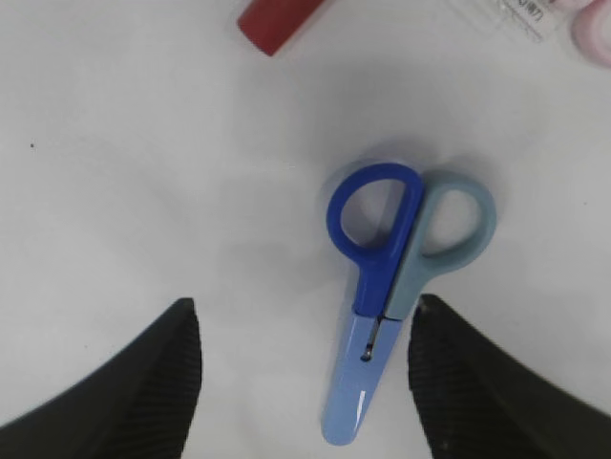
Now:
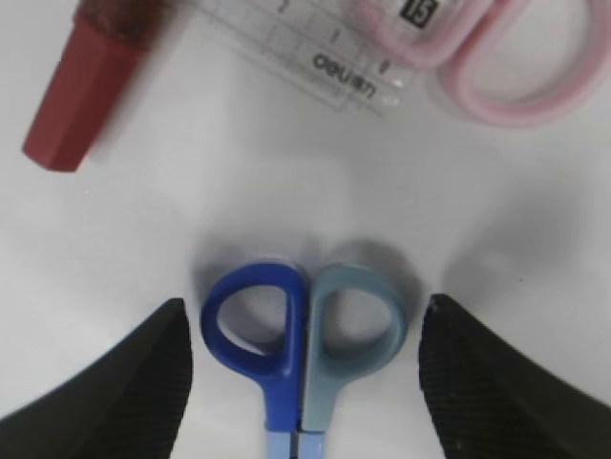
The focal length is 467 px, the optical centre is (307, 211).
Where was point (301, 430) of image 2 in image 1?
[383, 317]
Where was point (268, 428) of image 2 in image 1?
[356, 312]
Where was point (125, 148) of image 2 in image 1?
[306, 45]
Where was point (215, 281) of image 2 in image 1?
[343, 175]
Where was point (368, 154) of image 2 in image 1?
[500, 78]
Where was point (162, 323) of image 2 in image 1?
on the gripper
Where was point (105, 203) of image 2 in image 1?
[273, 92]
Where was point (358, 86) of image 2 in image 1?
[531, 9]
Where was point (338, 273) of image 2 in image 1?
[451, 178]
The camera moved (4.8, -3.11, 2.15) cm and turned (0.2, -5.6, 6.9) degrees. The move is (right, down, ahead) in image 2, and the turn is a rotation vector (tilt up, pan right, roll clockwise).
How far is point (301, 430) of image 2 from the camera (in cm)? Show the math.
In image 1: (383, 317)
Lens distortion: small
Corrected for the turn = (383, 317) rotated by (-0.2, 5.6, -6.9) degrees = (443, 308)
Disparity in x = 443 − 301 = 142 px
Pixels from centre = 443 − 307 = 136 px
Depth = (focal length × move right − pixels from centre × move ahead) ÷ disparity = (467 × 4.8 − 136 × 2.15) ÷ 142 = (2241.6 − 292.4) ÷ 142 = 1949.2 ÷ 142 = 13.7 cm
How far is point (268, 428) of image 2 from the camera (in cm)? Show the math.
In image 1: (356, 312)
Lens distortion: small
Corrected for the turn = (356, 312) rotated by (-0.2, 5.6, -6.9) degrees = (415, 306)
Disparity in x = 415 − 268 = 147 px
Pixels from centre = 415 − 307 = 108 px
Depth = (focal length × move right − pixels from centre × move ahead) ÷ disparity = (467 × 4.8 − 108 × 2.15) ÷ 147 = (2241.6 − 232.2) ÷ 147 = 2009.4 ÷ 147 = 13.7 cm
